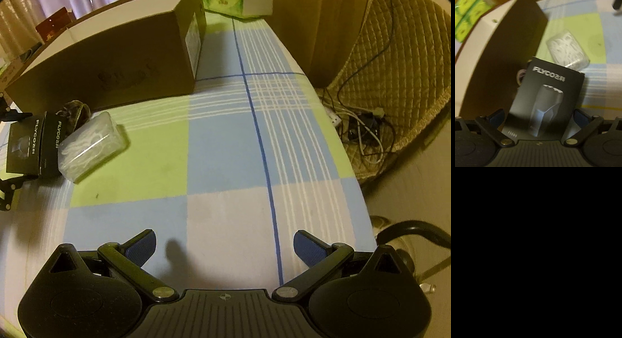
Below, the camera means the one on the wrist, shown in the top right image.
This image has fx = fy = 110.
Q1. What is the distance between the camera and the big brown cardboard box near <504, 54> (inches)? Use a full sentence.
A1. The camera sees the big brown cardboard box near <504, 54> at a depth of 7.4 inches.

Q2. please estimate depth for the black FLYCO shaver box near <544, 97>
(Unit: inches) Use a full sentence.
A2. The distance from the camera to the black FLYCO shaver box near <544, 97> is 5.1 inches.

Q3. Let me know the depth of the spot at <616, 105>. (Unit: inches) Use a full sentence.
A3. Relative to the camera, the spot at <616, 105> sits at a depth of 5.2 inches.

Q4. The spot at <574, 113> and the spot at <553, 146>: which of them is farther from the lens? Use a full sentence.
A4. Between the spot at <574, 113> and the spot at <553, 146>, the one lying at greater depth is the spot at <574, 113>.

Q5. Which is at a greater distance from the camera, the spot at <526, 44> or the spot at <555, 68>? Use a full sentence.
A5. Of the pair the spot at <526, 44> and the spot at <555, 68>, the one farther out is the spot at <526, 44>.

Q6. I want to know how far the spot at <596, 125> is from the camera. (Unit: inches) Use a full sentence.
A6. In camera coordinates, the spot at <596, 125> has a depth of 3.0 inches.

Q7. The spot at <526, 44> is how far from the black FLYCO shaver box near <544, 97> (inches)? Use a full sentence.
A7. The black FLYCO shaver box near <544, 97> and the spot at <526, 44> are 5.8 inches apart.

